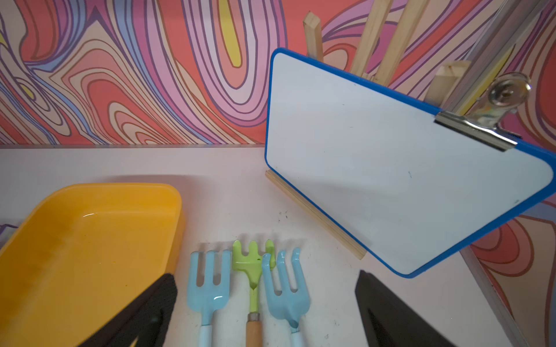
Operator: how far is the wooden stand located at column 316, row 216 off the gripper centerline, left or right?
Robot: Right 80 millimetres
Operator: Is the whiteboard located at column 391, row 165 on the gripper's right or left side?
Robot: Right
Operator: How much farther forward along the tool axis is the wooden stand located at column 316, row 216 than the fingertips?
Robot: 210 millimetres
Operator: How far is it, along the gripper's heading, from the fingertips to the whiteboard located at column 391, row 165?
Robot: 138 millimetres
